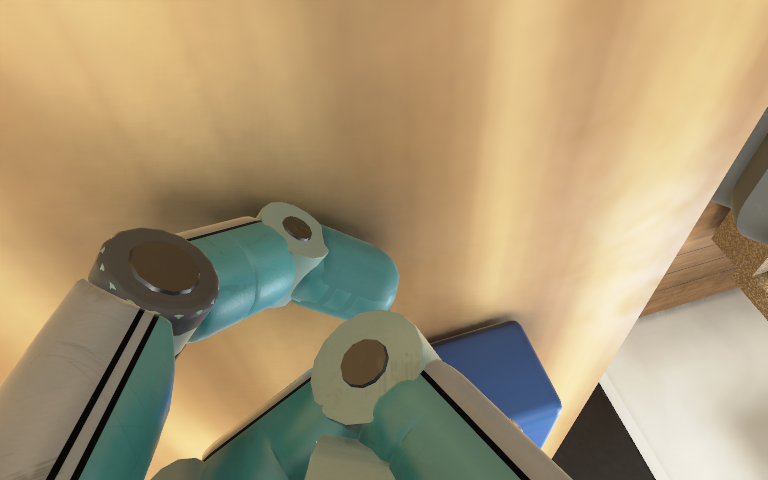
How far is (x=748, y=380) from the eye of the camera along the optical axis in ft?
7.950

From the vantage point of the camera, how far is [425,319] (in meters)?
0.171

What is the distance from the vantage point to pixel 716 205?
202.9 centimetres

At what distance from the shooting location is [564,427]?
0.318 metres

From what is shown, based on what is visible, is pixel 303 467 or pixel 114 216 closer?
pixel 303 467

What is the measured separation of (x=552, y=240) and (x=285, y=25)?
0.337 feet

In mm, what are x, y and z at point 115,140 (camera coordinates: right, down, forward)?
(-46, -17, 92)

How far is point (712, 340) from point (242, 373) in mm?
2913

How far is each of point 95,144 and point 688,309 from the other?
3.030 m

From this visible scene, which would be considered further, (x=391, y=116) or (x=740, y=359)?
(x=740, y=359)

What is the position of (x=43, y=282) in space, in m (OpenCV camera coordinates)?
(-0.071, 0.009, 0.112)

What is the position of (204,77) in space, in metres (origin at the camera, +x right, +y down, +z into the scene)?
(-0.030, -0.027, 0.088)

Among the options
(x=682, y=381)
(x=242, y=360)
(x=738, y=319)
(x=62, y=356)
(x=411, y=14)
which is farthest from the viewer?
(x=738, y=319)

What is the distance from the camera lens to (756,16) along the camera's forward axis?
113 mm

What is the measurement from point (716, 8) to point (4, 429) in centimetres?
13.6

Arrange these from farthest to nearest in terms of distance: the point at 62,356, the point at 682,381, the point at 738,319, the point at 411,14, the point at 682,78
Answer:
the point at 738,319 → the point at 682,381 → the point at 682,78 → the point at 411,14 → the point at 62,356

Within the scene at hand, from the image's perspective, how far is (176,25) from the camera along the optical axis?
0.265 feet

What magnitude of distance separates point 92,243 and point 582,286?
5.89 inches

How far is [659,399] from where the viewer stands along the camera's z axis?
239.2 centimetres

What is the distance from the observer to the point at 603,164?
0.449 feet

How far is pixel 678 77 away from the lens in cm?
12.1

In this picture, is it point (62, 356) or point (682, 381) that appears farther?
point (682, 381)

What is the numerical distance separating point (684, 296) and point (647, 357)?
37.1cm
